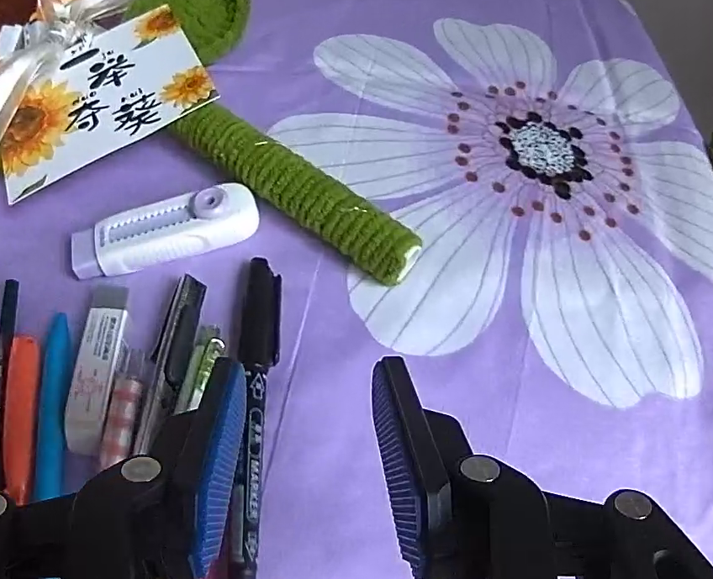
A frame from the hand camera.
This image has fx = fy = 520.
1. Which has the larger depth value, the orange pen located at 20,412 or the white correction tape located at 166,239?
the white correction tape
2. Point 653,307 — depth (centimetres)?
19.6 cm
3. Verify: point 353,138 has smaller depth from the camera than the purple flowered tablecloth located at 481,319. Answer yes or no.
no
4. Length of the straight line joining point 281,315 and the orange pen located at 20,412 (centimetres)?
10.6 cm
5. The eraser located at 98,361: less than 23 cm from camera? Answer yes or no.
yes
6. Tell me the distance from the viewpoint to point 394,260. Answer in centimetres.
18.4 cm
